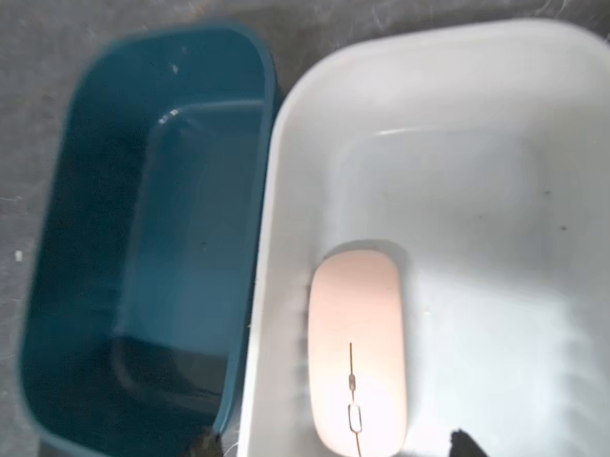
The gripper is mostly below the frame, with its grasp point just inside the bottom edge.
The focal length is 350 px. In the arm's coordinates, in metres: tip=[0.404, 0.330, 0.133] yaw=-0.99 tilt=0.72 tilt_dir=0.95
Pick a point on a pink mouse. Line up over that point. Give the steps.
Pink mouse: pixel (358, 352)
Going straight down, the gripper lands at: (392, 390)
Gap right in the image ≈ -0.017 m
Gap up in the image ≈ 0.017 m
Image right, in the arm's axes = (cos(yaw), sin(yaw)) = (cos(-0.99), sin(-0.99)) = (0.549, -0.836)
Image up, in the arm's axes = (-sin(yaw), cos(yaw)) = (0.836, 0.549)
Move = gap right × image right + gap up × image up = -0.017 × (0.549, -0.836) + 0.017 × (0.836, 0.549) = (0.005, 0.024) m
New position = tip + move = (0.404, 0.330) + (0.005, 0.024) = (0.409, 0.354) m
Distance to move = √(0.005² + 0.024²) = 0.025 m
Lined up before the move (within 0.02 m)? 0.025 ≥ 0.02, so no
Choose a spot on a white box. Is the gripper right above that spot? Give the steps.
White box: pixel (450, 36)
Going straight down, the gripper lands at: (392, 390)
Gap right in the image ≈ 0.037 m
Gap up in the image ≈ 0.146 m
Image right, in the arm's axes = (cos(yaw), sin(yaw)) = (cos(-0.99), sin(-0.99)) = (0.549, -0.836)
Image up, in the arm's axes = (-sin(yaw), cos(yaw)) = (0.836, 0.549)
Move = gap right × image right + gap up × image up = 0.037 × (0.549, -0.836) + 0.146 × (0.836, 0.549) = (0.142, 0.049) m
New position = tip + move = (0.404, 0.330) + (0.142, 0.049) = (0.546, 0.379) m
Distance to move = √(0.142² + 0.049²) = 0.150 m
Lined up (within 0.02 m)? 0.150 ≥ 0.02, so no
